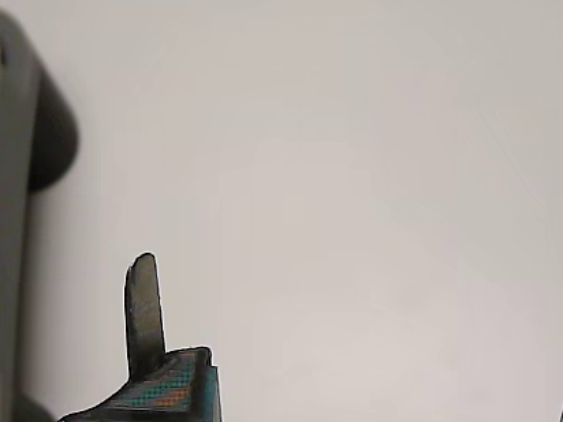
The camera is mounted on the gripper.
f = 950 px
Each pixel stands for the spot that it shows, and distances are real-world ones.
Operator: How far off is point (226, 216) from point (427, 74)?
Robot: Close to 8.4 centimetres.
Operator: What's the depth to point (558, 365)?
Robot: About 27.0 centimetres.
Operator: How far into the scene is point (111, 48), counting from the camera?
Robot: About 34.4 centimetres.
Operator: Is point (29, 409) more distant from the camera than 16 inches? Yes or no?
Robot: No.
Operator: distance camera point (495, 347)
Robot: It's 27.6 centimetres away.
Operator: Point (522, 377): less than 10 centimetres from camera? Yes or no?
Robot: No.
